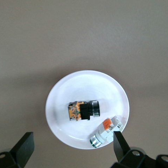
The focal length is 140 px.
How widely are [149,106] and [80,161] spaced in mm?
221

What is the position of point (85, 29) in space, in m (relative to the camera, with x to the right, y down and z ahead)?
(0.004, -0.115, 0.285)

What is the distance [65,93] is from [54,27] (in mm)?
145

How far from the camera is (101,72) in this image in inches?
11.50

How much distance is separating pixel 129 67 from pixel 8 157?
274 mm

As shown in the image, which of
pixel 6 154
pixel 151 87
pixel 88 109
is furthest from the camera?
pixel 151 87

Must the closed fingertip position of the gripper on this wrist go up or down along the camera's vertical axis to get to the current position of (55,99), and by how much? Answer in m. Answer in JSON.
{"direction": "up", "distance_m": 0.024}

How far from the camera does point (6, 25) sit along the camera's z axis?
279 millimetres

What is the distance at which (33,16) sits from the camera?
27.7cm

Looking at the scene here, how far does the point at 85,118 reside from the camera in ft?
0.95

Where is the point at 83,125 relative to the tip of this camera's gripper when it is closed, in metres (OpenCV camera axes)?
(0.012, 0.038, 0.160)

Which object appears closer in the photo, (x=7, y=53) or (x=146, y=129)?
(x=7, y=53)

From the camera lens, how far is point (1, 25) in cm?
27.9

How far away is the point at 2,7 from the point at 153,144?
465 mm

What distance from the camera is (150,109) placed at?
1.055 feet

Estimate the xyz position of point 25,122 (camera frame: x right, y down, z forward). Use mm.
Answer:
(-140, 91, 319)

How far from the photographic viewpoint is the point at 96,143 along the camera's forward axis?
30.1 centimetres

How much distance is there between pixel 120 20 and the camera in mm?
283

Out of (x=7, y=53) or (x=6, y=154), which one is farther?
(x=7, y=53)

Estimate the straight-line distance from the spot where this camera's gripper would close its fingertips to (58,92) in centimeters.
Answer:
15.3

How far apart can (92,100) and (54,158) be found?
0.18 metres

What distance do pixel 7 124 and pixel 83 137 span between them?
186mm

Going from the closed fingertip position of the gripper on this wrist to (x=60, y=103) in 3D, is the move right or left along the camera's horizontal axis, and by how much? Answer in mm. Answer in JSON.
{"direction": "left", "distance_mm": 42}

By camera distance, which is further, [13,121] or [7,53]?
[13,121]

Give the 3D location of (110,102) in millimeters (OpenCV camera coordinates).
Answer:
(62, 43, 315)

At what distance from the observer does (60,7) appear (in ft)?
0.90

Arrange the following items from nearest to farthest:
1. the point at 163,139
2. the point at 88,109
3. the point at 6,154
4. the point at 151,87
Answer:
1. the point at 6,154
2. the point at 88,109
3. the point at 151,87
4. the point at 163,139
